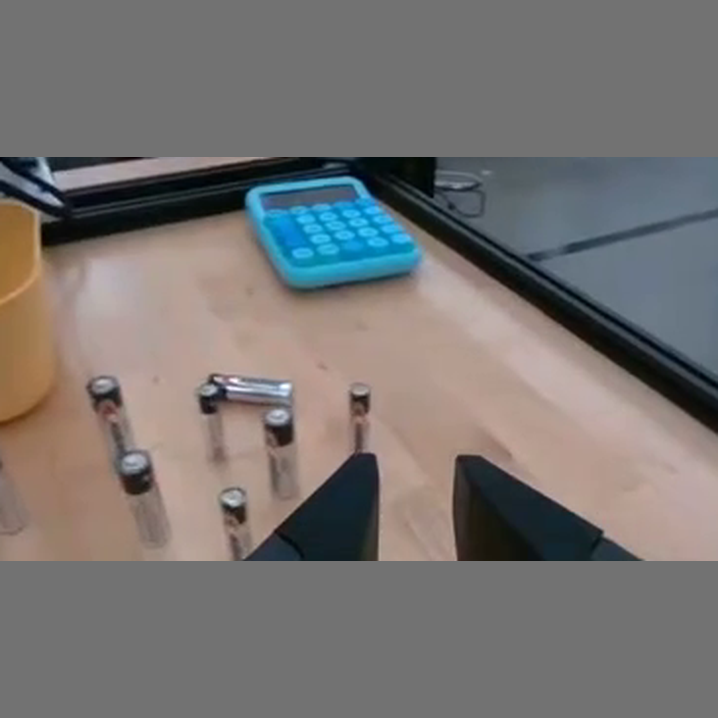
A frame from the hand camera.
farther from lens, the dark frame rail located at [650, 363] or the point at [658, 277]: The point at [658, 277]
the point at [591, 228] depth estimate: 252.5 cm
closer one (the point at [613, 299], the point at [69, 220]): The point at [69, 220]
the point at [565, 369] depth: 38.8 cm
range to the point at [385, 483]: 30.9 cm
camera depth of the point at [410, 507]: 29.8 cm
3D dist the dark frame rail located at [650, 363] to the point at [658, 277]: 206.1 cm
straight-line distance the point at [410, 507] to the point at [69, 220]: 38.5 cm
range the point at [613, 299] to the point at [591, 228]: 55.0 cm
